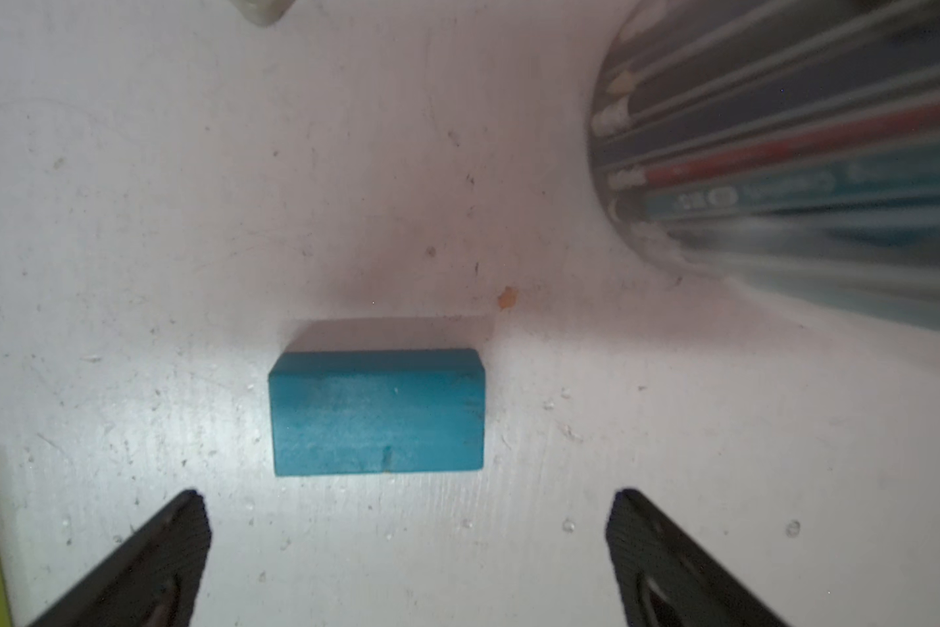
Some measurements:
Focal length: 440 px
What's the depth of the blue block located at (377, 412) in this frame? About 12 centimeters.
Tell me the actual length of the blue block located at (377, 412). About 6 centimeters.
